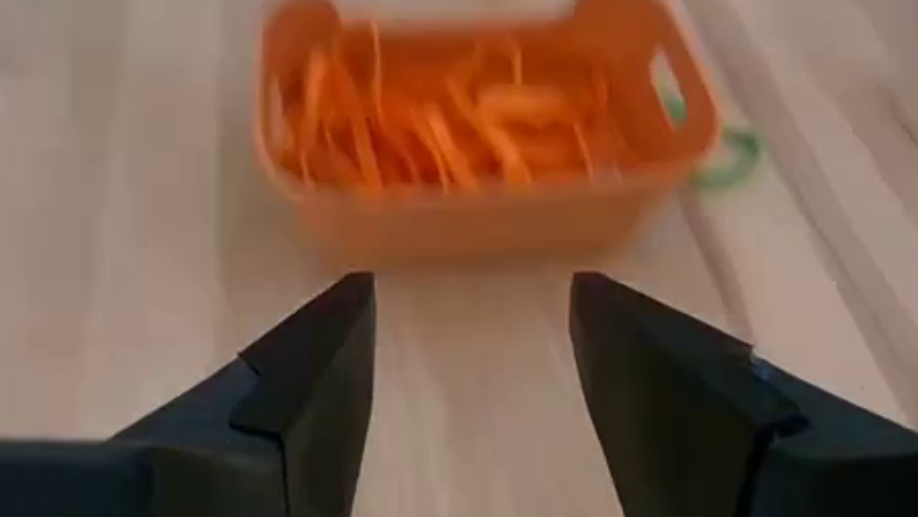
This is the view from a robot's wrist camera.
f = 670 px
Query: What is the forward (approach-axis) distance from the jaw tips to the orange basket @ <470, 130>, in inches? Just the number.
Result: 5.7
